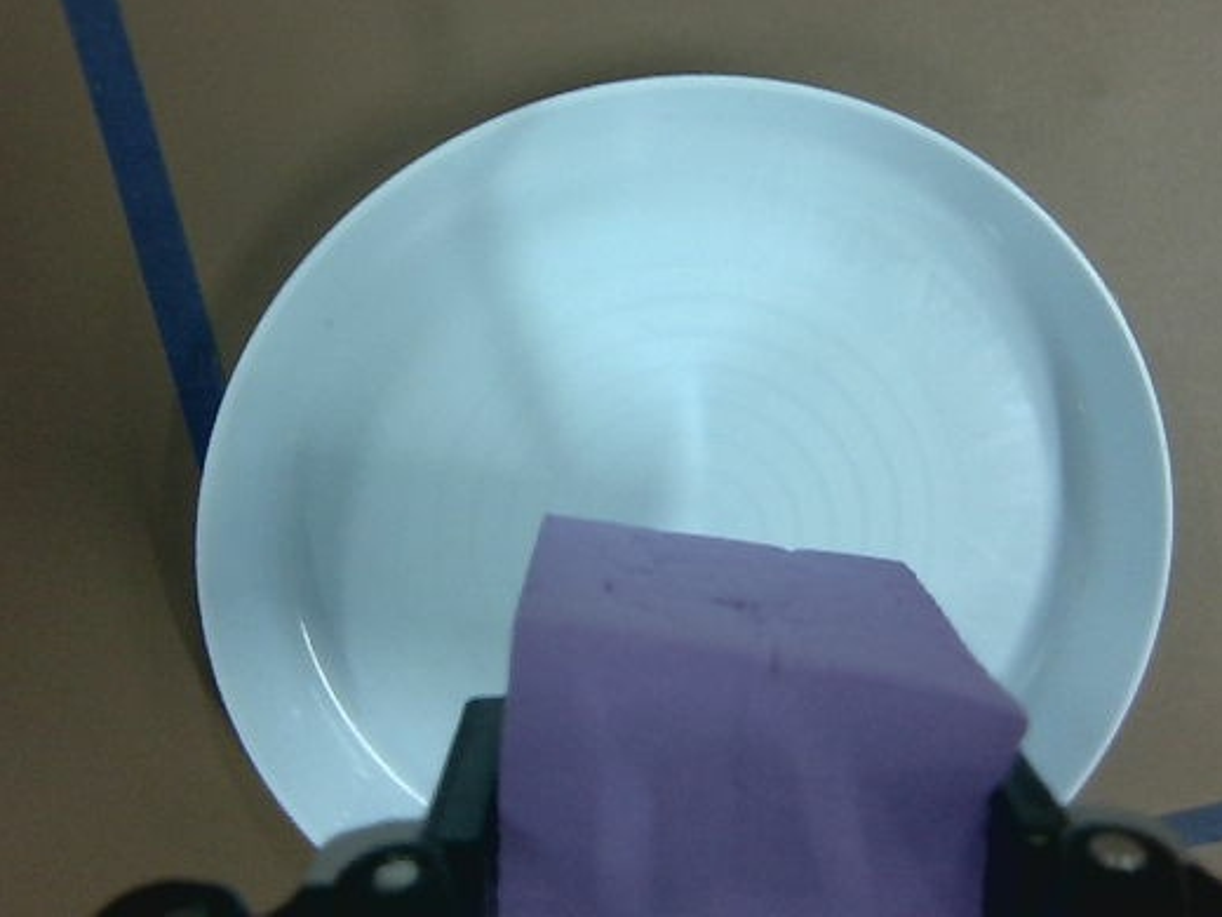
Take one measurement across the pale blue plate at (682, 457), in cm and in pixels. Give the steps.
Physical size ≈ 19.3 cm
Opposite edges: (202, 478), (1162, 421)
Size in the image = sqrt((1162 - 202)^2 + (478 - 421)^2) = 962 px
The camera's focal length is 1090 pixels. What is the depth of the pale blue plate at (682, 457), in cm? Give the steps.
Depth = focal length * physical size / size in the image = 1090 * 19.3 / 962 = 21.9 cm
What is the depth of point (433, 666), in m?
0.232
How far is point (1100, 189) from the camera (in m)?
0.226
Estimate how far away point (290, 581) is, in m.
0.222
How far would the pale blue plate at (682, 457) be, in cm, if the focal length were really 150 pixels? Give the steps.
Depth = focal length * physical size / size in the image = 150 * 19.3 / 962 = 3.0 cm
